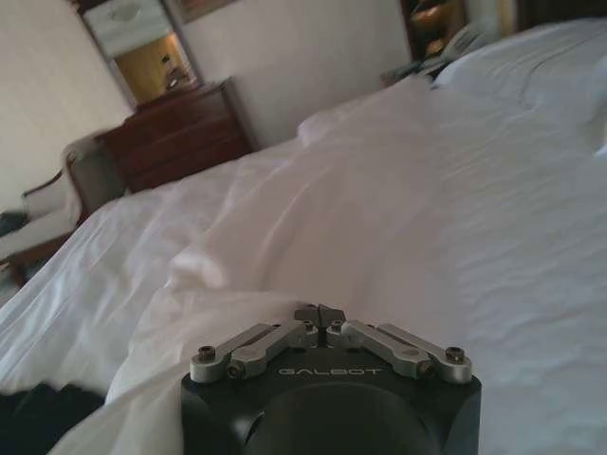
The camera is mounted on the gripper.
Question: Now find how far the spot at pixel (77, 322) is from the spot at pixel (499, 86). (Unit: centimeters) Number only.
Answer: 135.5

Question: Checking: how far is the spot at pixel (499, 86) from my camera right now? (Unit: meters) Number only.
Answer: 1.154

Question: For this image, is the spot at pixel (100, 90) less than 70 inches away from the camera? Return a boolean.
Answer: false

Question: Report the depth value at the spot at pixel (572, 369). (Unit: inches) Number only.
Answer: 16.0

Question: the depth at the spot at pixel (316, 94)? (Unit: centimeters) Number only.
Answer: 334.1

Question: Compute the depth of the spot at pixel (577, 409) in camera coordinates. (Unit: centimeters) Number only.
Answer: 37.1

